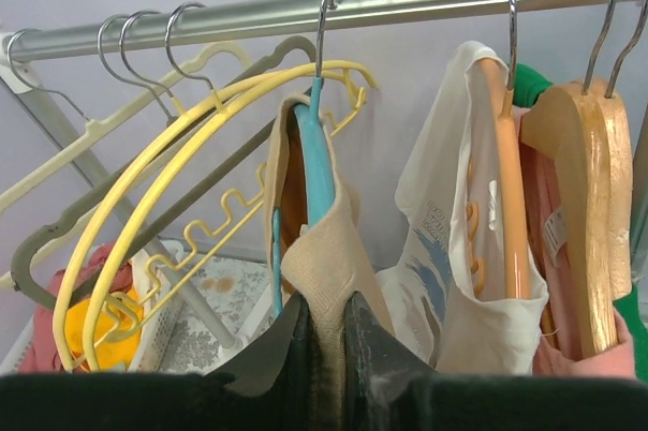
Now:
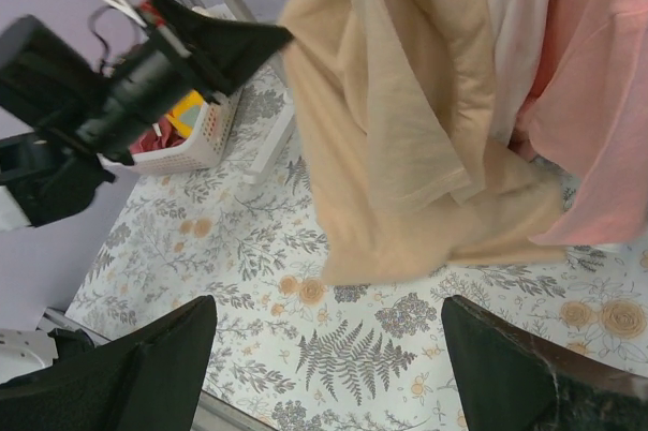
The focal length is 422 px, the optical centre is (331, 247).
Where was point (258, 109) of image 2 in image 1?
[189, 354]
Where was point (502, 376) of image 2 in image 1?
on the gripper
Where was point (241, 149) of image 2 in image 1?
hidden
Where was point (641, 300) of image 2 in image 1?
out of view
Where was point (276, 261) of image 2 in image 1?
out of view
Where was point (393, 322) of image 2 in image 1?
out of view
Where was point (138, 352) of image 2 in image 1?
on the gripper
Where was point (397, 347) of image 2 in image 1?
out of view
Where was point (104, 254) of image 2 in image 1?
out of view
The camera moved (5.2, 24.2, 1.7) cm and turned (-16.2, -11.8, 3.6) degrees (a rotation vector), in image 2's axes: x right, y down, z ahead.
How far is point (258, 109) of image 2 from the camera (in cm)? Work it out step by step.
In image 1: (189, 354)
Lens distortion: small
Without the rotation = (189, 354) rotated by (16.2, 11.8, -3.6) degrees = (287, 236)
Parallax in y = 236 - 109 = 127 px
Pixels from centre = 236 - 247 = -11 px
Depth = (focal length × move down - pixels from centre × move ahead) / parallax = (422 × 24.2 - (-11) × 1.7) / 127 = (10212.4 - (-18.7)) / 127 = 10231.1 / 127 = 80.6 cm
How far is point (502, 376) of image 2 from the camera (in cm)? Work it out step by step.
In image 1: it moves with the camera, so can't triangulate
Estimated depth ≈ 9.9 cm
